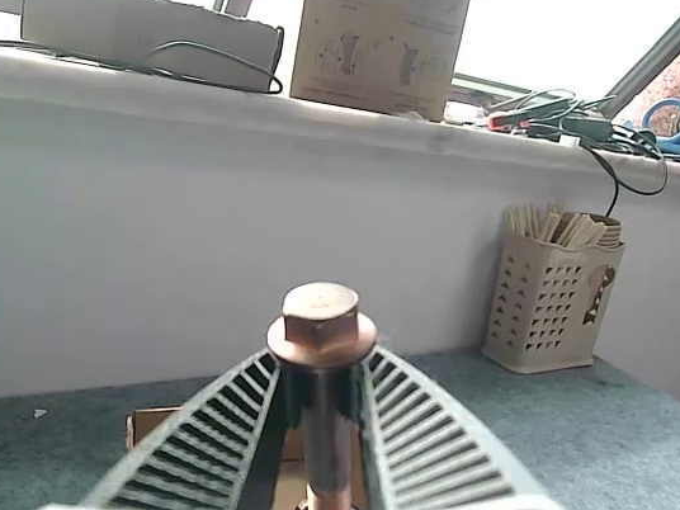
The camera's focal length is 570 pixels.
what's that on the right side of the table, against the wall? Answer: a beige plastic holder with holes
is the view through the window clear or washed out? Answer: mostly washed out, too bright
Depth order question: does the spot at pixel [386, 9] come after the bolt at pixel [326, 459] going away from the camera? Return a boolean. Answer: True
Check: the spot at pixel [482, 503] nearer than 13 centimeters to camera? Return a boolean. Answer: True
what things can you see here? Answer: a bolt, gripper fingers, boxes, tangled cables, a holder with wooden sticks
